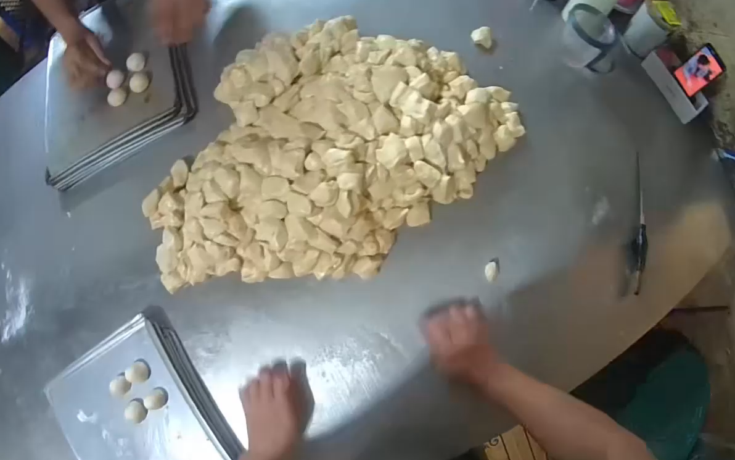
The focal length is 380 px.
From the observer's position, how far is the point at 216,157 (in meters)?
0.560

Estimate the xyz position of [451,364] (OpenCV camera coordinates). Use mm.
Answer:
(125, 197, 524)

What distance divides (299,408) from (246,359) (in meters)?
0.120

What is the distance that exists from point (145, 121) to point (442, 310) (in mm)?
605

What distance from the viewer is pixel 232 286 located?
57.5cm

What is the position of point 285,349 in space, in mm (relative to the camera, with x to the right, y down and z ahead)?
(-127, 188, 564)

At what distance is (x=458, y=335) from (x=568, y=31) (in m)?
0.617

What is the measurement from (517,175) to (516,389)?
353mm

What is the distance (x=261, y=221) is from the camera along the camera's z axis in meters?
0.540

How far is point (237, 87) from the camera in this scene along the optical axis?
59.2 centimetres

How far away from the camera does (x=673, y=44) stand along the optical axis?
617 millimetres

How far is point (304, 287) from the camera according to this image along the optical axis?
58.1 cm

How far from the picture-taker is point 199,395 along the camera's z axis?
0.524 m

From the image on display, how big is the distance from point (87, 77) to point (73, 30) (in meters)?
0.157

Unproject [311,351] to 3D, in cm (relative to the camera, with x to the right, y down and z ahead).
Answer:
(-8.4, 18.8, 56.2)

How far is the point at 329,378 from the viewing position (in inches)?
21.70

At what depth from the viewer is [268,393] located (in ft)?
1.641
